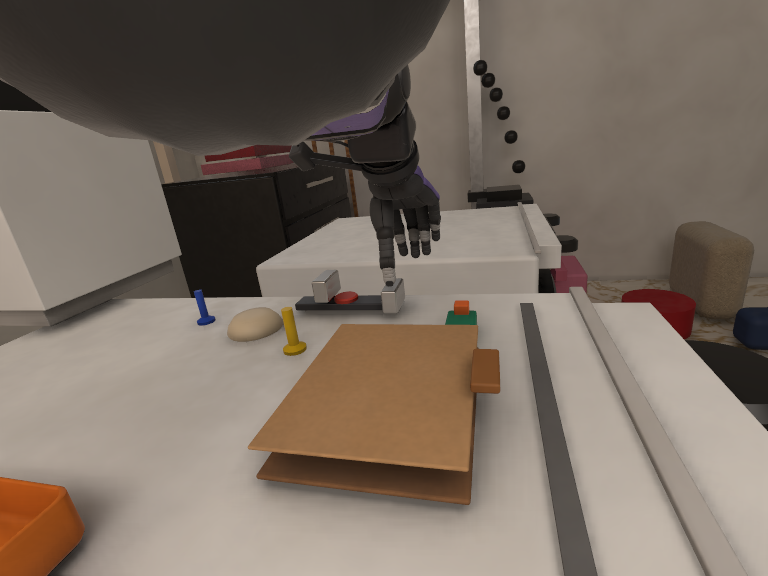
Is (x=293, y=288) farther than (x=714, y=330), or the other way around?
(x=714, y=330)

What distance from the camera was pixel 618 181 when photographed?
257.5cm

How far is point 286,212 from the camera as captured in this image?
1835mm

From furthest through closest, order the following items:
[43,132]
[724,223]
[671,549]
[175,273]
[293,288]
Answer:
1. [175,273]
2. [724,223]
3. [293,288]
4. [43,132]
5. [671,549]

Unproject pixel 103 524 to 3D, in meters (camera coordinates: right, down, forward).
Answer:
(-0.177, 0.149, 0.252)

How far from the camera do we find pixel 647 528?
0.692 feet

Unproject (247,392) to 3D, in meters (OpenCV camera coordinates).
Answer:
(-0.128, 0.098, 0.376)

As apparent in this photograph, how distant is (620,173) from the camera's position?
255.6 cm

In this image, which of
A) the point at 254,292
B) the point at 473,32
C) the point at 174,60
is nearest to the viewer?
the point at 174,60

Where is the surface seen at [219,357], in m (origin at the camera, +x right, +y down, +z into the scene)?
(-0.185, 0.078, 0.450)

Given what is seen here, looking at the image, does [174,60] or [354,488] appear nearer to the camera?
[174,60]

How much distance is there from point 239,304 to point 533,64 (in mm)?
2587

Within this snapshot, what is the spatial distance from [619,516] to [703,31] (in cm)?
300.9

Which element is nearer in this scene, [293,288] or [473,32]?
[293,288]

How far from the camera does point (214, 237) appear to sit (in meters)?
1.935

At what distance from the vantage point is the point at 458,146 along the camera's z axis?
273.2cm

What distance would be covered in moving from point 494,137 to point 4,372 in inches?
106.98

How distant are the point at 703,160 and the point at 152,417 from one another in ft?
10.202

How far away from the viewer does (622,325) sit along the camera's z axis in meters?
0.425

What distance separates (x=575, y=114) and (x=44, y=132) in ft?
8.862

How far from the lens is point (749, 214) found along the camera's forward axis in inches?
97.14

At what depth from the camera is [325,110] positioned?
68mm

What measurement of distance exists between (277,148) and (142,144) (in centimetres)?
145.3
